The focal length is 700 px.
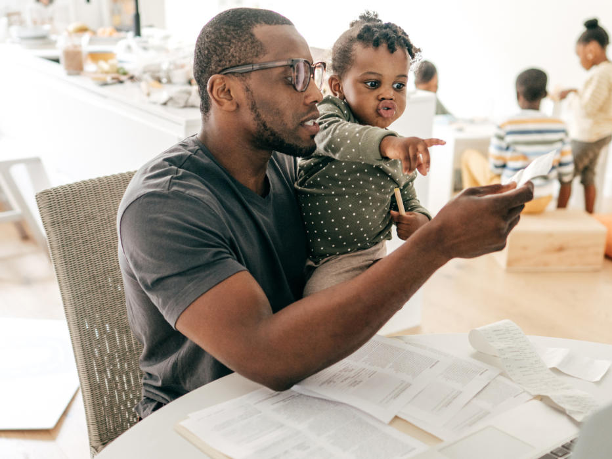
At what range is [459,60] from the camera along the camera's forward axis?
5741mm

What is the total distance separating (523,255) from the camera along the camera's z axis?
3.45 meters

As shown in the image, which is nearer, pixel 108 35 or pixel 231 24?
pixel 231 24

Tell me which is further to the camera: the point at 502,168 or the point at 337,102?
the point at 502,168

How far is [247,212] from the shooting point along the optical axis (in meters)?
1.21

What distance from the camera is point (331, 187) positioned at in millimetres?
1392

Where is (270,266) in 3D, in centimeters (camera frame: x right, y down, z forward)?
(-6, 7, 124)

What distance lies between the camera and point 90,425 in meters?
1.37

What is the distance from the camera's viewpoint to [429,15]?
5.97 m

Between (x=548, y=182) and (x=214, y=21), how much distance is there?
2.74 metres

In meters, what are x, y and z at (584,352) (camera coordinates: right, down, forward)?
(0.48, 0.21, 1.21)

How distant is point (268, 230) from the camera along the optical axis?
1249mm

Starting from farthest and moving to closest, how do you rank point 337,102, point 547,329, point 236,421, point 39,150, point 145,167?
1. point 39,150
2. point 547,329
3. point 337,102
4. point 145,167
5. point 236,421

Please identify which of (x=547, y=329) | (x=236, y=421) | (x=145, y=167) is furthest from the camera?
(x=547, y=329)

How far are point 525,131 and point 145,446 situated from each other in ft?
9.88

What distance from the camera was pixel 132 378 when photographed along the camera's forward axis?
56.5 inches

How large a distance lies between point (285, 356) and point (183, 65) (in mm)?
2107

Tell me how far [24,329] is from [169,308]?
202cm

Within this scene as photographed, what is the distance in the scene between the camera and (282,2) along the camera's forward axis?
6.57 metres

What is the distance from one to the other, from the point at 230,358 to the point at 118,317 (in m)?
0.48

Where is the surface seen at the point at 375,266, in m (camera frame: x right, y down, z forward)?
(0.10, 0.05, 1.02)

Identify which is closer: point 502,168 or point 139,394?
point 139,394

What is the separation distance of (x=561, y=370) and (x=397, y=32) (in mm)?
718
